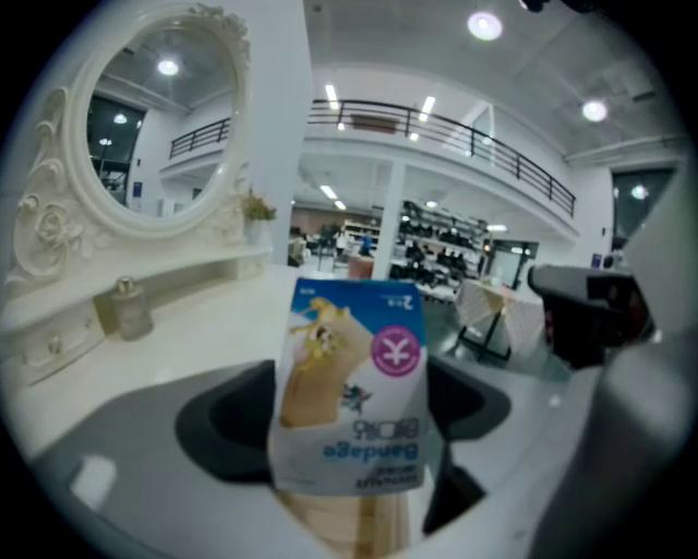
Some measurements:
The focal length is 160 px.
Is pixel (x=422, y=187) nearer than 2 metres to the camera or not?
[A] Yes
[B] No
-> [B] No
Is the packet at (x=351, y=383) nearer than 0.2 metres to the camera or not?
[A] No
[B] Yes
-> [B] Yes
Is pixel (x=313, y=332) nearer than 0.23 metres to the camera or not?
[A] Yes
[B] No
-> [A] Yes
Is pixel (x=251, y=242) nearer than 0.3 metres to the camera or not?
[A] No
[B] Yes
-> [A] No
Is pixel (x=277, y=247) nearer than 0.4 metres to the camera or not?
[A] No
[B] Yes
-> [A] No
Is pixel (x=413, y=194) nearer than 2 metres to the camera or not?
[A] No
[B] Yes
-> [A] No
